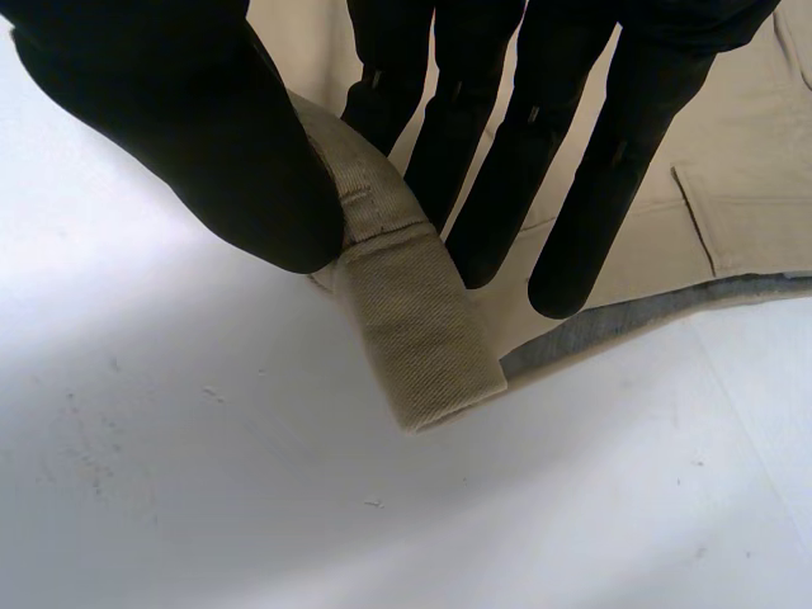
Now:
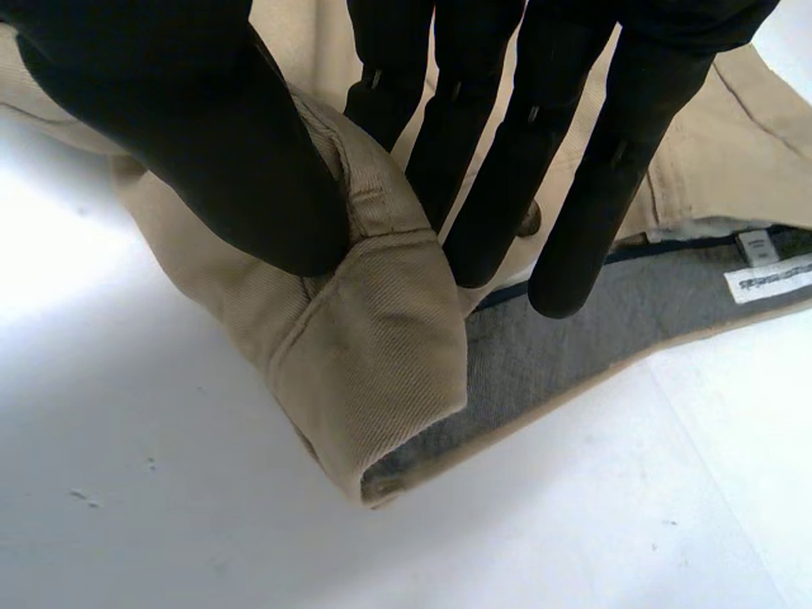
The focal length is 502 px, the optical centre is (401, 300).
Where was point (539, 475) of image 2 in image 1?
[577, 409]
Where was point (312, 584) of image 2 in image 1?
[384, 474]
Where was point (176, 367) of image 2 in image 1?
[282, 300]
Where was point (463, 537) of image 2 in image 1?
[507, 452]
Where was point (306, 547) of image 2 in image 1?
[380, 446]
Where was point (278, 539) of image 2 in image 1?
[358, 438]
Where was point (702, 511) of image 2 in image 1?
[729, 455]
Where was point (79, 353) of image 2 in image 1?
[211, 286]
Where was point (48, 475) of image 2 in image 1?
[193, 375]
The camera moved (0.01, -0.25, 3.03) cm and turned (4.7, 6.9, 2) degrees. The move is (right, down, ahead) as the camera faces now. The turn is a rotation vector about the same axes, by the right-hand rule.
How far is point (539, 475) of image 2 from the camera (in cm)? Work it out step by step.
Match in image 1: (577, 409)
Lens distortion: small
Without the rotation = (577, 409) rotated by (-4.7, -6.9, -2) degrees = (519, 443)
Parallax in y = 443 - 475 = -32 px
Pixels from centre = 443 - 300 = 143 px
Depth = (focal length * move down - pixels from centre * move ahead) / parallax = (502 * (-0.25) - 143 * 3.03) / (-32) = (-125.5 - 433.29) / (-32) = -558.79 / (-32) = 17.5 cm
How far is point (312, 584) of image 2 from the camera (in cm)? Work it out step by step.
Match in image 1: (384, 474)
Lens distortion: small
Without the rotation = (384, 474) rotated by (-4.7, -6.9, -2) degrees = (328, 525)
Parallax in y = 525 - 584 = -59 px
Pixels from centre = 525 - 300 = 225 px
Depth = (focal length * move down - pixels from centre * move ahead) / parallax = (502 * (-0.25) - 225 * 3.03) / (-59) = (-125.5 - 681.75) / (-59) = -807.25 / (-59) = 13.7 cm
